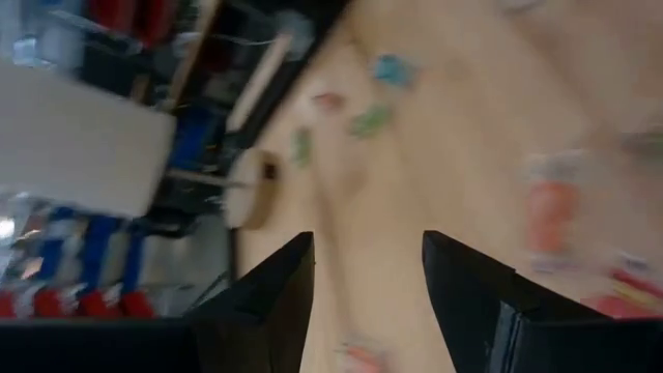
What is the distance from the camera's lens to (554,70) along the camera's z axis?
0.718 ft

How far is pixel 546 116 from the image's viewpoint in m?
0.217

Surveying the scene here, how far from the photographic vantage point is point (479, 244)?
0.775 feet

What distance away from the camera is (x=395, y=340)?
0.912ft

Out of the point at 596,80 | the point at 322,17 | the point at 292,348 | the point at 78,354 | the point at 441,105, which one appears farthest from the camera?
the point at 322,17

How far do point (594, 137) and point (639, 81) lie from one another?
35mm

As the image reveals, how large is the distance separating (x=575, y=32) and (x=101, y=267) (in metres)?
4.542

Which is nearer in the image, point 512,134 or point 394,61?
point 512,134

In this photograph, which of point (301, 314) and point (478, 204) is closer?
point (301, 314)

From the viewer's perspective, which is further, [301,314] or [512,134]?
[512,134]

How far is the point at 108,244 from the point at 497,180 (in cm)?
459.2

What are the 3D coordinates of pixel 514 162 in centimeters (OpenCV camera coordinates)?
(12.4, -1.9, 22.8)

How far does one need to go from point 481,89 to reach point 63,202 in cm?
49.7

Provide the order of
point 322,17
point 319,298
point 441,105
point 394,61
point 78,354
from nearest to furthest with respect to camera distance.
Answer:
point 78,354
point 441,105
point 394,61
point 319,298
point 322,17

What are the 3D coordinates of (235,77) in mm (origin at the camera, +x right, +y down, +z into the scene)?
(-1056, -1212, 3609)

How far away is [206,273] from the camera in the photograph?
3.320 meters

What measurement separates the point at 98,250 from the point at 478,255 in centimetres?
466.6

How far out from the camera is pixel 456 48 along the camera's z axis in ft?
0.960

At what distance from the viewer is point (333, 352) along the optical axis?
0.338 meters

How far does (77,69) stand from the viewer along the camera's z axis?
321.0 cm

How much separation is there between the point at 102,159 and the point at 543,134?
0.465 m

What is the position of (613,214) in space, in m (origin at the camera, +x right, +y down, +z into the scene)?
(0.149, 0.014, 0.176)

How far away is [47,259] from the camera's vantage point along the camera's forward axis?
3.577 m
